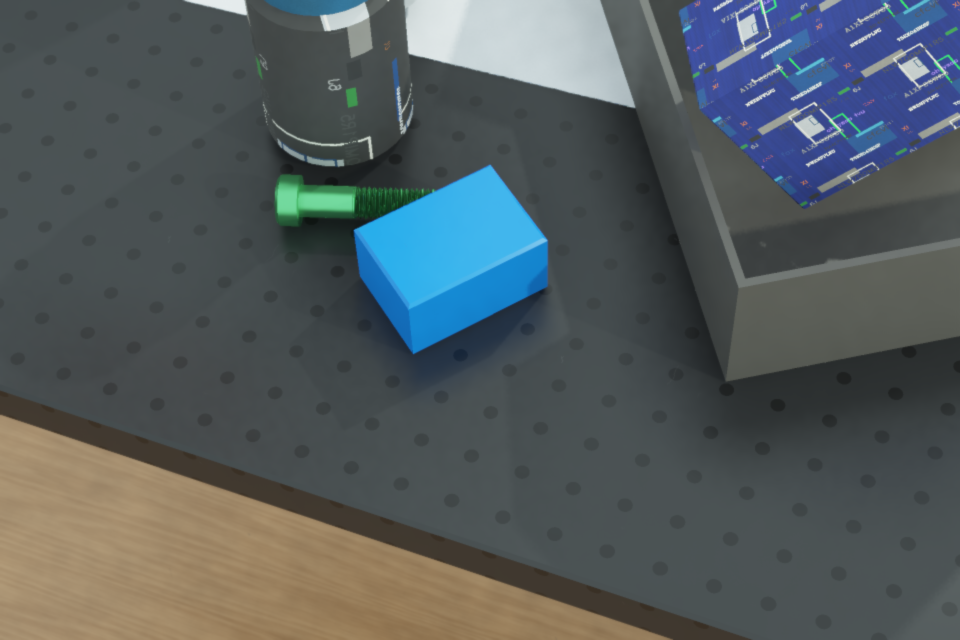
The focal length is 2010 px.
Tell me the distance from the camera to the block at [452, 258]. The photo places the block at [452, 258] at a depth of 911 mm.
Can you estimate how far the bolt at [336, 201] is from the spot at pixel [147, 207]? The estimated distance from the bolt at [336, 201] to the spot at pixel [147, 207] is 98 mm.
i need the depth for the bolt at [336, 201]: The camera is separated from the bolt at [336, 201] by 957 mm.
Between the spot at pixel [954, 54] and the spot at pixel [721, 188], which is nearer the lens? Comparing how far the spot at pixel [721, 188] and the spot at pixel [954, 54] are from the camera, the nearer is the spot at pixel [954, 54].
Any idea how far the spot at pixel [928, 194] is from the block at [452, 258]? The distance of the spot at pixel [928, 194] from the block at [452, 258] is about 239 mm.
